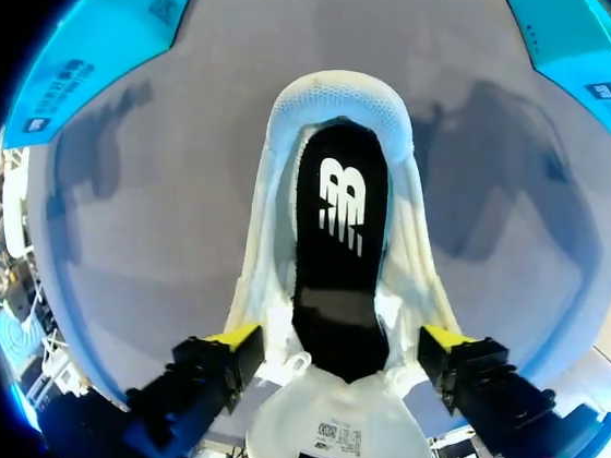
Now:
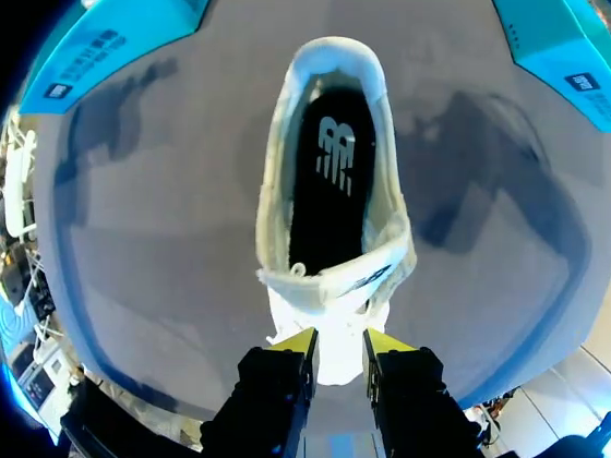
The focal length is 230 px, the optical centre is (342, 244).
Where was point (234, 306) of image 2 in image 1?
hidden
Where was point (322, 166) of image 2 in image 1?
[326, 220]
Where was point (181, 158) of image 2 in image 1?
[165, 202]
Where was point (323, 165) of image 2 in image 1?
[327, 219]
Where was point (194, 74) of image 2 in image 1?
[170, 100]
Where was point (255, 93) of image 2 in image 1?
[240, 121]
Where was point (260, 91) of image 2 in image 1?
[245, 118]
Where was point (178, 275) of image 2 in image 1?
[179, 321]
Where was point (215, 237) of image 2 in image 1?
[213, 287]
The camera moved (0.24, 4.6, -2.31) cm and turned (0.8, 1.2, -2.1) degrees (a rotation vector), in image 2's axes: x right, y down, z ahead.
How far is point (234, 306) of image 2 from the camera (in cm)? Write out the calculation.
Match in image 1: hidden, so can't triangulate
Depth by eye ≈ 23.2 cm
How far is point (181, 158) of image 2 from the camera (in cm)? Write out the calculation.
Match in image 1: (165, 202)
Lens distortion: too large to triangulate
Depth by eye ≈ 18.2 cm
